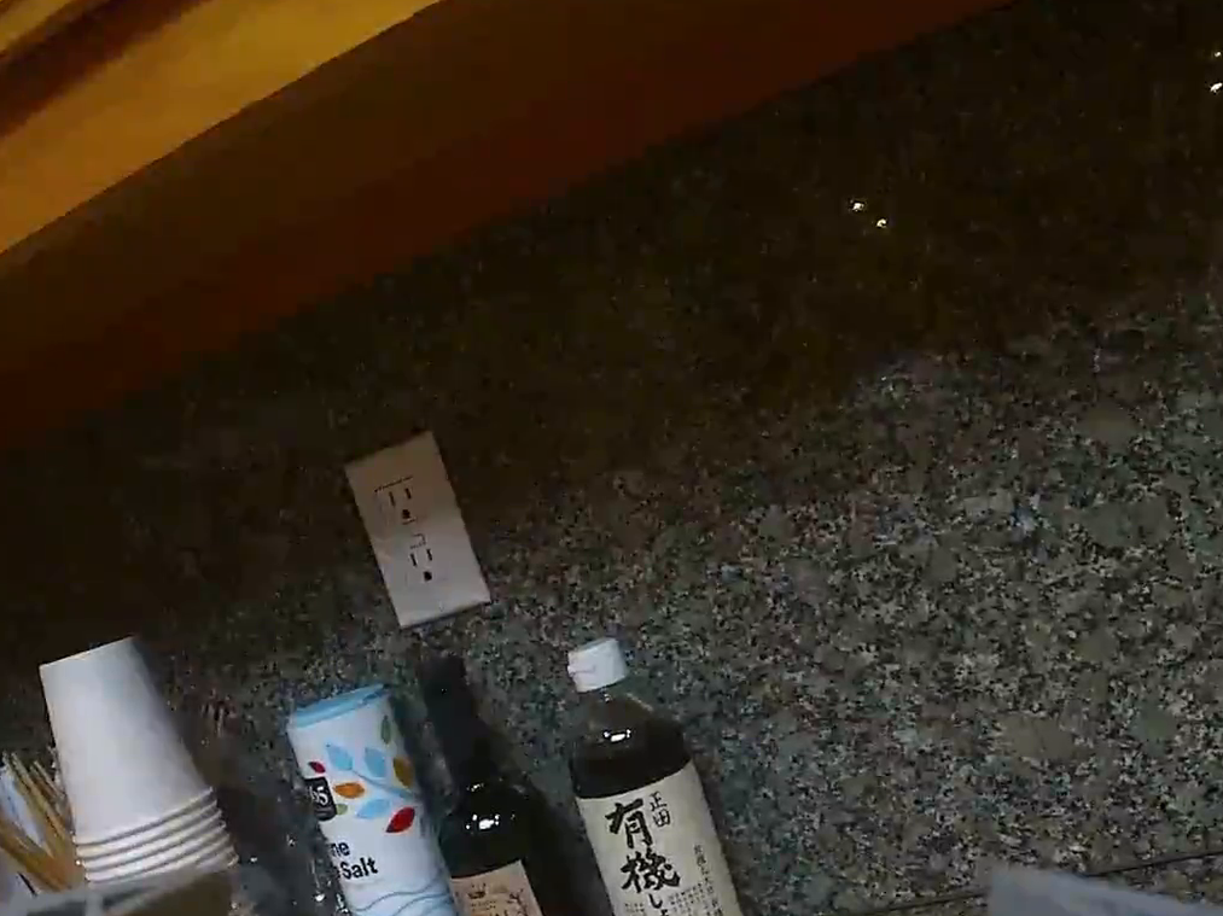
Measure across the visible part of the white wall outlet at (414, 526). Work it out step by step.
Real size ≈ 11.1 cm
Opposite edges: (387, 448), (446, 614)
Size in pixels = √((446 - 387)² + (614 - 448)²) = 176 px
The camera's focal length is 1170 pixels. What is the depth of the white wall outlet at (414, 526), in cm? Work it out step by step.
Depth = focal length · real size / size in pixels = 1170 · 11.1 / 176 = 73.8 cm
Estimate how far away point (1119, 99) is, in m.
0.56
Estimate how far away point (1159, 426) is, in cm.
57.7
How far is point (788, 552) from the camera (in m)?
0.66
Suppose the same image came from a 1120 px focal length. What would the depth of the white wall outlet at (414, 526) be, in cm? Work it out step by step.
Depth = focal length · real size / size in pixels = 1120 · 11.1 / 176 = 70.6 cm
